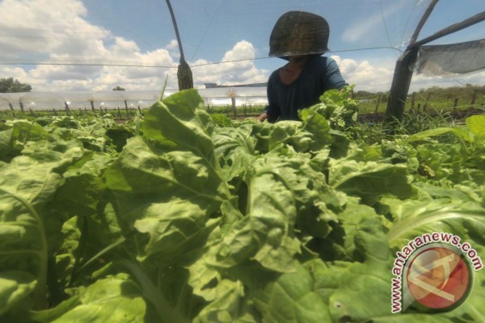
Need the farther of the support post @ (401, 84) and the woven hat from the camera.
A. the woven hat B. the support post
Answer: B.
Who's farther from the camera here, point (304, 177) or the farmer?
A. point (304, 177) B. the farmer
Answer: B.
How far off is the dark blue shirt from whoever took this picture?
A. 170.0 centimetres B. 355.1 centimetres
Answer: A.
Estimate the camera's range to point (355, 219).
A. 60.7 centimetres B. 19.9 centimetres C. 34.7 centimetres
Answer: A.
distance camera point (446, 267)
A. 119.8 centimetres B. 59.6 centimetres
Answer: B.
